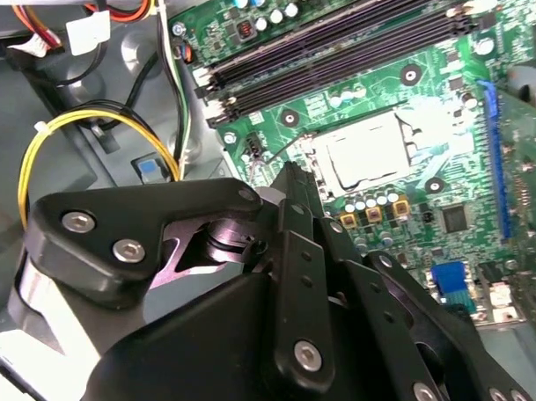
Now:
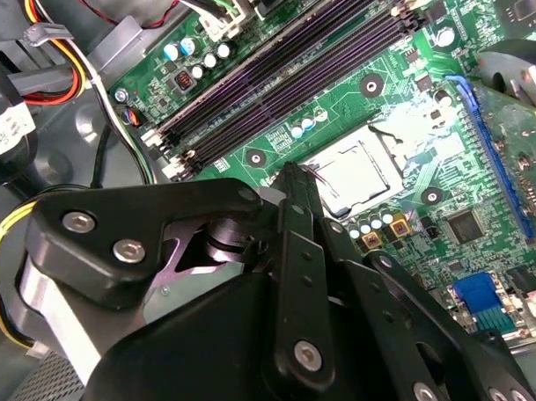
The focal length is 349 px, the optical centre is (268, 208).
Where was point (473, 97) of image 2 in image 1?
[496, 103]
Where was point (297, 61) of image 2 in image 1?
[351, 37]
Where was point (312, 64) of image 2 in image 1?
[365, 43]
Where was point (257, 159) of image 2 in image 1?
[290, 119]
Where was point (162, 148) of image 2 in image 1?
[208, 88]
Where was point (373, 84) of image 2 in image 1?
[412, 74]
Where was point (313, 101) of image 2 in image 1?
[356, 77]
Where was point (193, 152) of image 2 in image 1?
[234, 99]
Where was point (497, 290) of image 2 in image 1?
[466, 279]
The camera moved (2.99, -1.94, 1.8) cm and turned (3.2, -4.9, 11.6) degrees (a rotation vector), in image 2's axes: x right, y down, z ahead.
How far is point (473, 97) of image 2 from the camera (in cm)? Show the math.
In image 1: (496, 103)
Lens distortion: small
Corrected for the turn = (496, 103) rotated by (-3.2, 4.9, -11.6) degrees = (510, 70)
Shift in x = 510 - 473 = 37 px
Pixels from centre = 510 - 268 = 242 px
Depth = (focal length * move right - pixels from centre * move ahead) / shift = (349 * 2.99 - 242 * 1.8) / 37 = (1043.51 - 435.6) / 37 = 607.91 / 37 = 16.4 cm
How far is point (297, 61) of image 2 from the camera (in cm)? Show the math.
In image 1: (351, 37)
Lens distortion: small
Corrected for the turn = (351, 37) rotated by (-3.2, 4.9, -11.6) degrees = (346, 41)
Shift in x = 346 - 297 = 49 px
Pixels from centre = 346 - 268 = 78 px
Depth = (focal length * move right - pixels from centre * move ahead) / shift = (349 * 2.99 - 78 * 1.8) / 49 = (1043.51 - 140.4) / 49 = 903.11 / 49 = 18.4 cm
